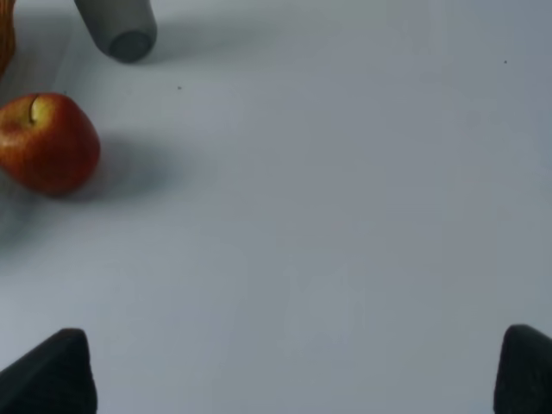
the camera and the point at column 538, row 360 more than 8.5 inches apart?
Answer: No
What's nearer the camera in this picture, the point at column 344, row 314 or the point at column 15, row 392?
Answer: The point at column 15, row 392
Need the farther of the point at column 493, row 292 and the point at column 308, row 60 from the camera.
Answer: The point at column 308, row 60
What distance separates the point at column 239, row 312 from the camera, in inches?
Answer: Approximately 15.3 inches
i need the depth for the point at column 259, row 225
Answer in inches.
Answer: Approximately 16.7 inches
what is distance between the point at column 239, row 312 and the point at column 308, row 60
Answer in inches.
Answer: Approximately 10.4 inches
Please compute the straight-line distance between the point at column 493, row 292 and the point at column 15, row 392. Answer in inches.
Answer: Approximately 14.3 inches
